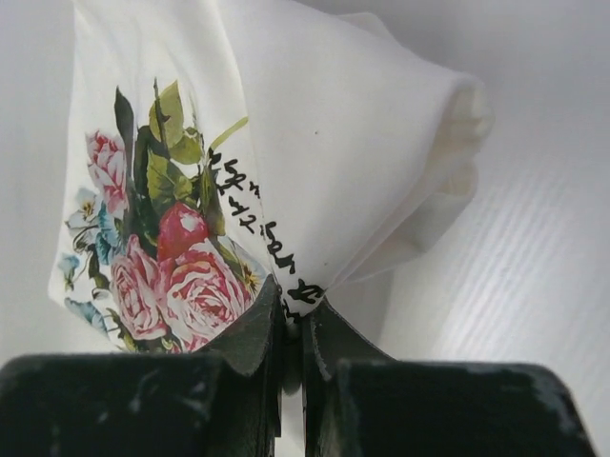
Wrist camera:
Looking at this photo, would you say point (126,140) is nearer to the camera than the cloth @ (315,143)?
No
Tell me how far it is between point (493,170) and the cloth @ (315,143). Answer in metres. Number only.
0.104
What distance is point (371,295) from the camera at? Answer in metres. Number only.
0.210
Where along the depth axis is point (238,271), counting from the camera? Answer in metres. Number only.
0.174
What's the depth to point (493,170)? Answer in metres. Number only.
0.172
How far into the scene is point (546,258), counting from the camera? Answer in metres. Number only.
0.174
